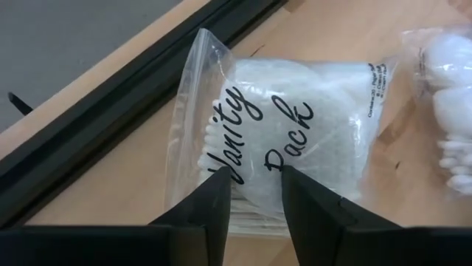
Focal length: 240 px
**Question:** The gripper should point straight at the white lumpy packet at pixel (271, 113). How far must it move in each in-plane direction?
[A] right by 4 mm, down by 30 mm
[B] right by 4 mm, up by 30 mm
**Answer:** B

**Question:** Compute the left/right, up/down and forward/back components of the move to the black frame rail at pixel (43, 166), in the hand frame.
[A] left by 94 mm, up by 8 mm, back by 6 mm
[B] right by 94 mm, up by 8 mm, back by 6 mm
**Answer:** A

